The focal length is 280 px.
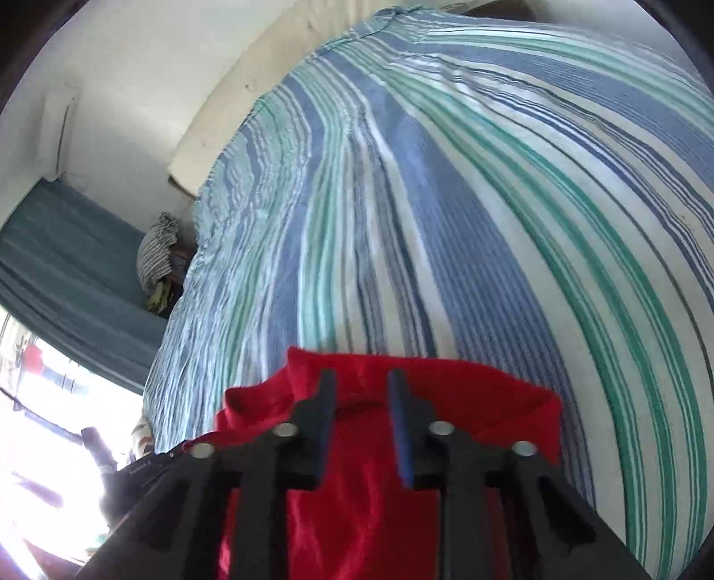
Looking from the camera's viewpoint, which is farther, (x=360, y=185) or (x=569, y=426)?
(x=360, y=185)

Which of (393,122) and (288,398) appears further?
(393,122)

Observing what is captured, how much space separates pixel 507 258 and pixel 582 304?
1.99 inches

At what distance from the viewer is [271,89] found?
0.916 m

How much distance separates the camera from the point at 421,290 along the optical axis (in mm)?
166

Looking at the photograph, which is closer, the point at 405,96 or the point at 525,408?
the point at 525,408

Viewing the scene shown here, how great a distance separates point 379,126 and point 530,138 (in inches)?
10.26

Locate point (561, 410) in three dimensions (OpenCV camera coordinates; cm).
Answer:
(8.5, 4.4, 8.6)

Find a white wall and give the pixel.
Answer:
(134, 89)

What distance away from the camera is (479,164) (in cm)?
17.5

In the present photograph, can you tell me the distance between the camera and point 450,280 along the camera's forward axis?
0.154 m

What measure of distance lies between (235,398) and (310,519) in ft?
0.551

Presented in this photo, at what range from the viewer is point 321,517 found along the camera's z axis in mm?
120

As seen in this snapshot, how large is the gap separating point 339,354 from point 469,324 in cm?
8.7

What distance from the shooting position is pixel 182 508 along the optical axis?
0.141 feet

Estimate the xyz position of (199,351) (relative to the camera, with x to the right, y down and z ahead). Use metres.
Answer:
(-0.340, 0.096, 0.510)

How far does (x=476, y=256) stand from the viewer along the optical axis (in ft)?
0.489

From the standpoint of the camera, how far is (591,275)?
0.096 m

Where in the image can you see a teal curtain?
(67, 250)
